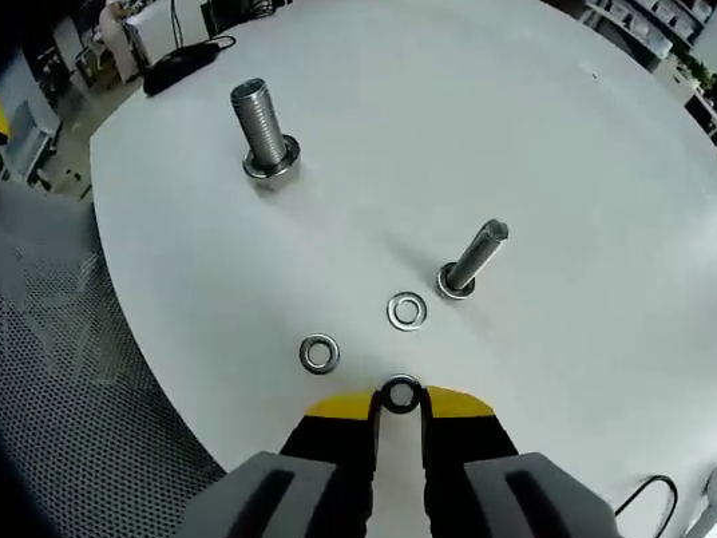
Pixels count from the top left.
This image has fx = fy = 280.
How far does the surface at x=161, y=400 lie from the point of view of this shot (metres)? ~0.12 m
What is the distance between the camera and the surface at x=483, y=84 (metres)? ~0.20 m
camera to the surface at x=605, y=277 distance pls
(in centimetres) ~14 cm
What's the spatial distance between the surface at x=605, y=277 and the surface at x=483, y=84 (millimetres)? ~198 mm
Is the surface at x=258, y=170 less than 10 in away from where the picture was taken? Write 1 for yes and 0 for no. 1
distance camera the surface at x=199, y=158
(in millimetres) ~183 mm
